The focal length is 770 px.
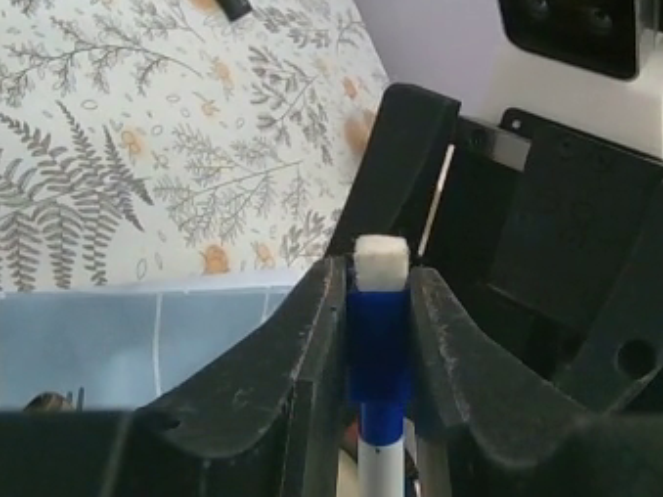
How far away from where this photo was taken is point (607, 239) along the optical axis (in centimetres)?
19.2

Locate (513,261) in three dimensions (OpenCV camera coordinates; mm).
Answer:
(49, 3, 206)

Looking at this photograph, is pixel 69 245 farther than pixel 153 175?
No

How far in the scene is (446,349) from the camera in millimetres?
100

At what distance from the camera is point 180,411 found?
0.080m

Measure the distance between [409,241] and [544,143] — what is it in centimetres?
4.5

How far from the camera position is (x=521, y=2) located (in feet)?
0.628

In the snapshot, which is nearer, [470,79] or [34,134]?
[34,134]

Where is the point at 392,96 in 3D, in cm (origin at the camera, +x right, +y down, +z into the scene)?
(1.7, -4.3, 21.6)

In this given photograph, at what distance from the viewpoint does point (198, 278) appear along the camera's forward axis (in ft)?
1.386

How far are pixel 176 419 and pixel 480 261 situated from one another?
0.154m

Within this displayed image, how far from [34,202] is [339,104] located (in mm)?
323

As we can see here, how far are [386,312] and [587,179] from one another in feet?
0.287

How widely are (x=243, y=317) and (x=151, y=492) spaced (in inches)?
15.32

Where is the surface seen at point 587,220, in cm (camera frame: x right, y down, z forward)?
(6.7, -0.7, 19.5)

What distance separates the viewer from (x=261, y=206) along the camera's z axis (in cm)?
49.6

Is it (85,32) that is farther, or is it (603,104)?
(85,32)

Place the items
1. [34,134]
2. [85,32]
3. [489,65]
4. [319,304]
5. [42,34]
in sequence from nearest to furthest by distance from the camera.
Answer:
[319,304] → [34,134] → [42,34] → [85,32] → [489,65]

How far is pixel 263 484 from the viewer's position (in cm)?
5.2

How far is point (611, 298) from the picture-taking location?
6.92 inches

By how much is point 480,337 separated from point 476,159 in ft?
0.400

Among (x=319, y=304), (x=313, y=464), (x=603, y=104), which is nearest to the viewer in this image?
(x=313, y=464)

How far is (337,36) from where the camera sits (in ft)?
2.219
